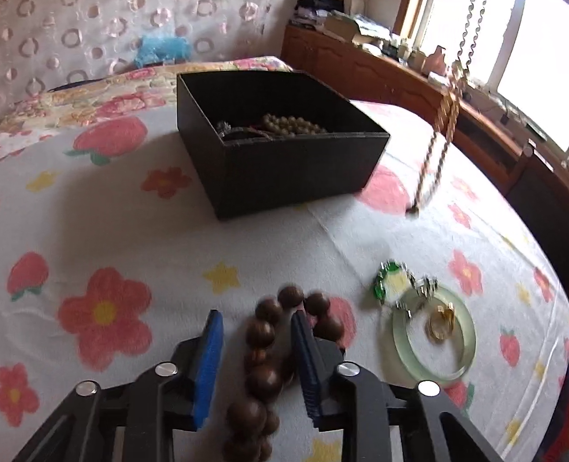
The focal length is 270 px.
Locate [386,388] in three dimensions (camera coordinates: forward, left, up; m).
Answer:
(0.070, -0.033, -0.048)

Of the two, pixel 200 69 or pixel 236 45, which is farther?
pixel 236 45

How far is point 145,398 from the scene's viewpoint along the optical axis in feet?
0.180

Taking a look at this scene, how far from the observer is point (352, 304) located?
0.490 ft

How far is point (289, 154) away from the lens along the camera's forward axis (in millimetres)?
149

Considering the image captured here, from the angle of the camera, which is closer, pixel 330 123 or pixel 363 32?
pixel 330 123

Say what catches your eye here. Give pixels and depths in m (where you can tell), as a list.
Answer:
- wooden sideboard [412, 83]: 1.165 m
- dark brown wooden bead bracelet [263, 375]
- green pendant [390, 280]: 0.167 m
- open black box [293, 171]: 0.162 m
- pale green bangle [434, 339]

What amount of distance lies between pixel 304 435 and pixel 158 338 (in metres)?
0.083

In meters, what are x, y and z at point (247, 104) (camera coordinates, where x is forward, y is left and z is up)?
(0.236, 0.032, 0.121)

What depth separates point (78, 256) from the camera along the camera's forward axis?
0.126 meters

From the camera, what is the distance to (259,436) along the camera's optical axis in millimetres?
83

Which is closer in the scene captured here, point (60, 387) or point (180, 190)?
point (60, 387)

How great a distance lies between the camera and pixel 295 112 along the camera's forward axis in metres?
0.261

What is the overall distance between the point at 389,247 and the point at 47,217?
249 mm

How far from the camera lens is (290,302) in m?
0.127

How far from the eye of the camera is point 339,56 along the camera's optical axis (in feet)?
4.935

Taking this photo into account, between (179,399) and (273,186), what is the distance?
129mm

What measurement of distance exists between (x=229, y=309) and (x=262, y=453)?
0.073 meters
